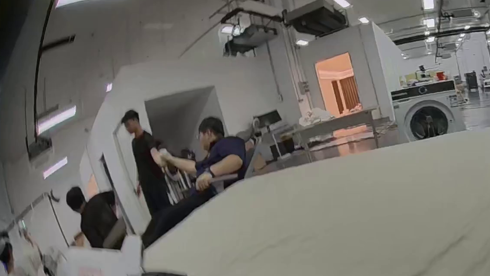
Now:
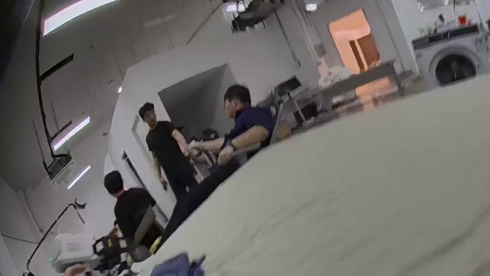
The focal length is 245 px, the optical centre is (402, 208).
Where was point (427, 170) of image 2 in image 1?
[393, 219]
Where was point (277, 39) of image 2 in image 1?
[265, 70]
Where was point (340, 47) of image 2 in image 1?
[323, 87]
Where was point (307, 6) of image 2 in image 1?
[298, 41]
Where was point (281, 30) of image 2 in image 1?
[269, 62]
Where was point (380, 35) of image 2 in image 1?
[362, 80]
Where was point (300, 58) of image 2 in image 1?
[284, 92]
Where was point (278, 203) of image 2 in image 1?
[256, 236]
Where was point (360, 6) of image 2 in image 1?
[347, 50]
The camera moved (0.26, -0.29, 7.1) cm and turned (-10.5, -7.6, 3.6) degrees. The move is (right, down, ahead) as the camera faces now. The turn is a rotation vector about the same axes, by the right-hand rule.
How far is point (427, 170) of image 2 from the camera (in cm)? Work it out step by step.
Match in image 1: (393, 219)
Lens distortion: small
Corrected for the turn = (393, 219) rotated by (10.5, 7.6, -3.6) degrees = (425, 173)
Shift in y = 173 - 170 = 3 px, too small to triangulate
Depth by eye ≈ 43.2 cm
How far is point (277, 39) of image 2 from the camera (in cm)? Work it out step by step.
Match in image 1: (265, 70)
Lens distortion: too large to triangulate
Depth by eye ≈ 528.7 cm
